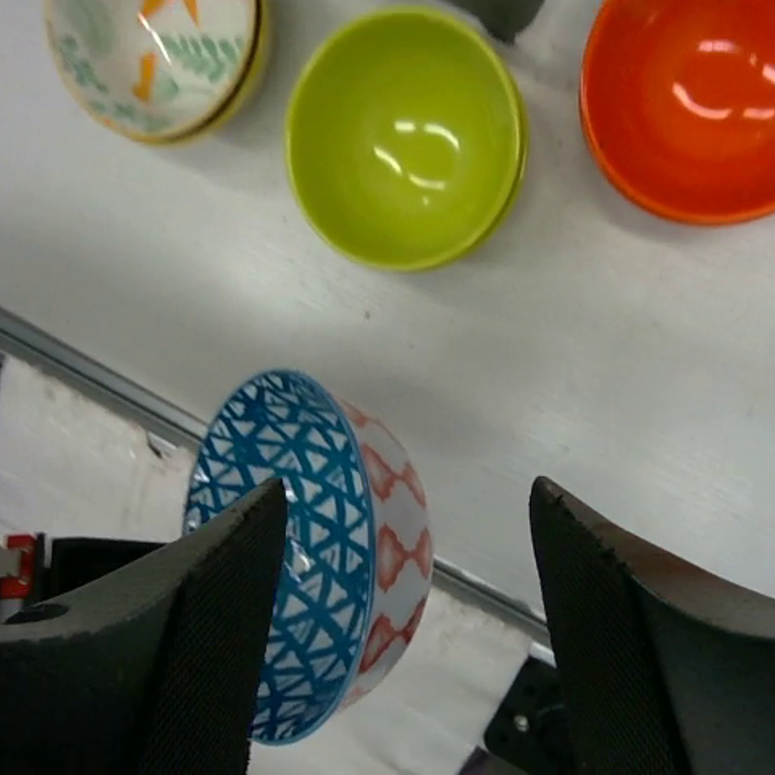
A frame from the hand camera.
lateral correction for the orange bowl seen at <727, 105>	13.7 cm to the right.
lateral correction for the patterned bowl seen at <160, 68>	14.2 cm to the left.
